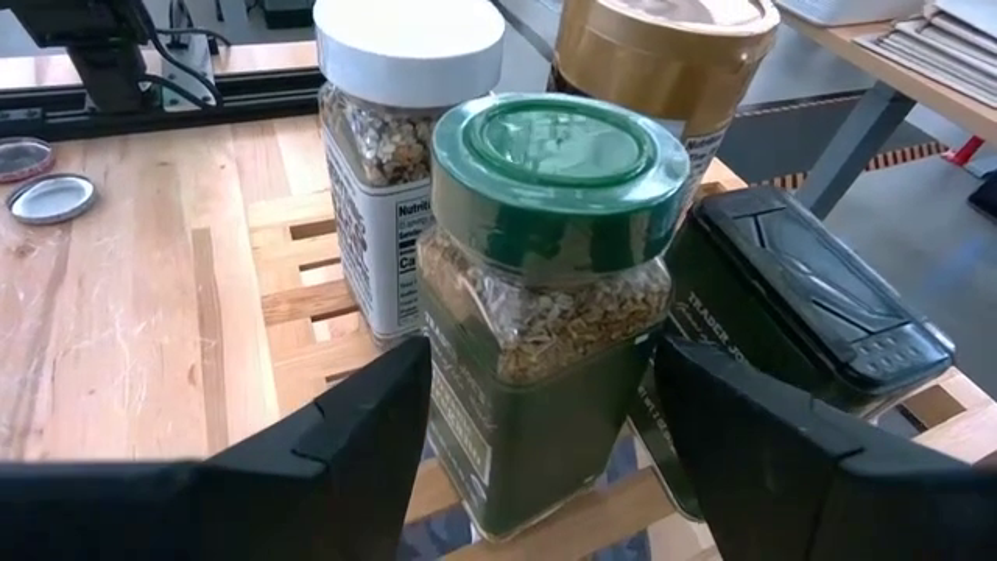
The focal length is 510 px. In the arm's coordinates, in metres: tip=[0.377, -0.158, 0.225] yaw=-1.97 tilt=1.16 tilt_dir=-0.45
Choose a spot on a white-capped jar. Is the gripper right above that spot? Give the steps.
White-capped jar: pixel (396, 156)
Spot straight below the gripper: (544, 364)
Error right in the image ≈ -0.037 m
Error up in the image ≈ 0.041 m
Image right, in the arm's axes = (cos(yaw), sin(yaw)) = (cos(-1.97), sin(-1.97)) = (-0.389, -0.921)
Image up, in the arm's axes = (-sin(yaw), cos(yaw)) = (0.921, -0.389)
Move = error right × image right + error up × image up = -0.037 × (-0.389, -0.921) + 0.041 × (0.921, -0.389) = (0.052, 0.018) m
Target = tip + move = (0.377, -0.158) + (0.052, 0.018) = (0.429, -0.140) m
Distance to move = √(0.052² + 0.018²) = 0.055 m
Lined up (within 0.02 m)? 0.055 ≥ 0.02, so no
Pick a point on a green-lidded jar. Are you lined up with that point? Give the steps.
Green-lidded jar: pixel (544, 312)
Spot straight below the gripper: (544, 364)
Error right in the image ≈ -0.004 m
Error up in the image ≈ -0.008 m (measured in the arm's xy plane; from this camera angle, the point appears above the landing spot)
Image right, in the arm's axes = (cos(yaw), sin(yaw)) = (cos(-1.97), sin(-1.97)) = (-0.389, -0.921)
Image up, in the arm's axes = (-sin(yaw), cos(yaw)) = (0.921, -0.389)
Move = error right × image right + error up × image up = -0.004 × (-0.389, -0.921) + (-0.008) × (0.921, -0.389) = (-0.006, 0.007) m
Target = tip + move = (0.377, -0.158) + (-0.006, 0.007) = (0.371, -0.151) m
Distance to move = √((-0.006)² + 0.007²) = 0.009 m
Lined up (within 0.02 m)? 0.009 < 0.02, so yes
